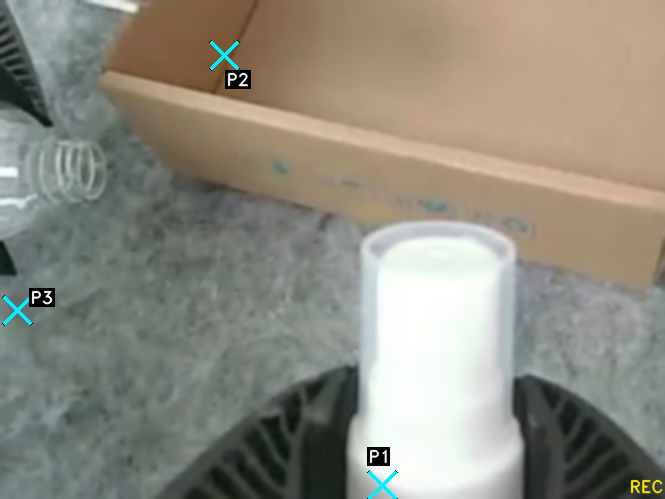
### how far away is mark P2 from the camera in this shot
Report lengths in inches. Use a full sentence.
Judging by eye, mark P2 is 15.0 inches from the camera.

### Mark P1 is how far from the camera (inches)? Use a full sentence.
The estimated depth of mark P1 from the camera is 4.8 inches.

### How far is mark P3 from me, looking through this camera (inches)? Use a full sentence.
The range from the camera to mark P3 is 13.9 inches.

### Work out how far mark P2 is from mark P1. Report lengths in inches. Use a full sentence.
Mark P2 and mark P1 are 11.3 inches apart.

